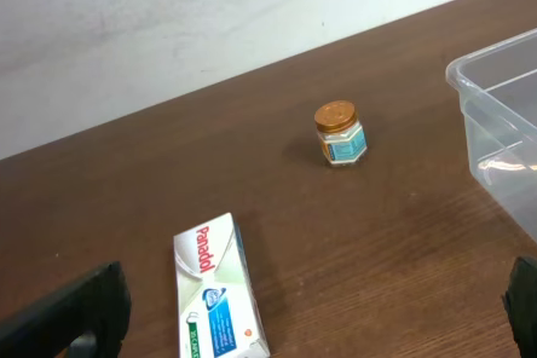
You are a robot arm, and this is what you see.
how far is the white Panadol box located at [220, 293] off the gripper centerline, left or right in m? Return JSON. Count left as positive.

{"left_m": 0.068}

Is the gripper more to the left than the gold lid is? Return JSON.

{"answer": true}

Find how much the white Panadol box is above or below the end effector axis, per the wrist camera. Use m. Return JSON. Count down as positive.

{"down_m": 0.137}

